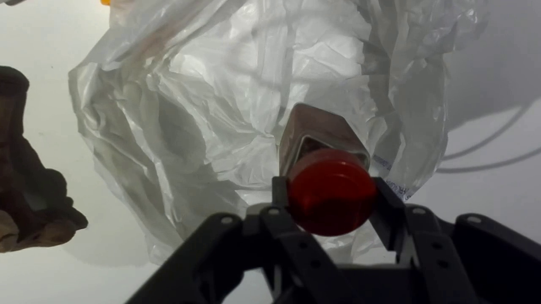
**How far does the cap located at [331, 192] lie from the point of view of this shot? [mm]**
Around 145 mm.

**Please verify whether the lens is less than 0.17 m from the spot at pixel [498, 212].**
No.

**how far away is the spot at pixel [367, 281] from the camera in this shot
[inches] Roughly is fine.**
Around 4 in.

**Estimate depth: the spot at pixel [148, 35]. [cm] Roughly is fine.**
Around 20 cm.

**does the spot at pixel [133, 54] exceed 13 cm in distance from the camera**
Yes.

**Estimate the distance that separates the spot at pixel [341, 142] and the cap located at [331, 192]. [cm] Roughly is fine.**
Around 4 cm.

